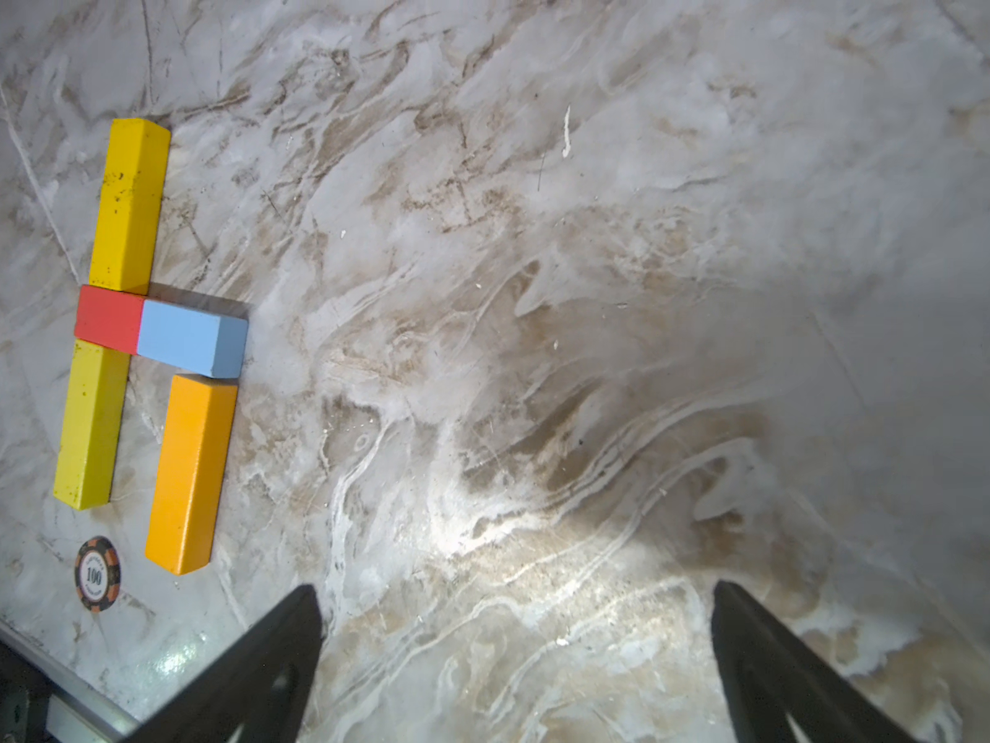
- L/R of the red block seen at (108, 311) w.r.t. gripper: Left.
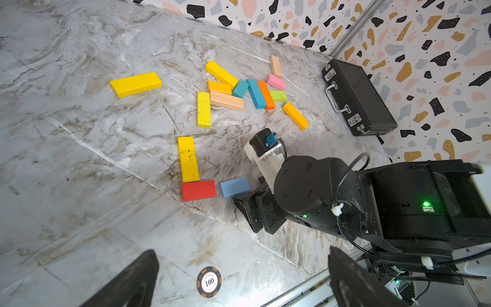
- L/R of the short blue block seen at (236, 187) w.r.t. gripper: Left.
